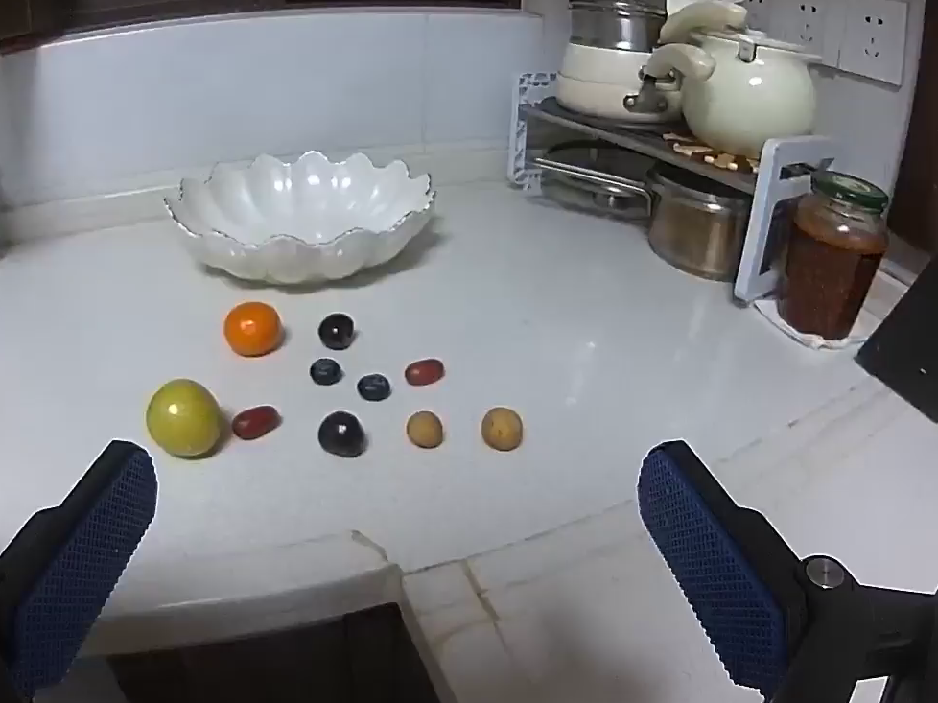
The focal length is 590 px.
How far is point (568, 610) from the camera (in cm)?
24.8
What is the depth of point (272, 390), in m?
0.413
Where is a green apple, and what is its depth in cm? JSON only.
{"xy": [185, 417], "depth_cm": 33.1}
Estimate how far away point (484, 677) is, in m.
0.217
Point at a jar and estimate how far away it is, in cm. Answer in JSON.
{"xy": [829, 269], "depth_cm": 42.6}
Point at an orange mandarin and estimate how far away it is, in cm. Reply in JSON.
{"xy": [252, 329], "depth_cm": 44.3}
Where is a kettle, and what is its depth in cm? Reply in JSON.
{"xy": [748, 89], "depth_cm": 48.6}
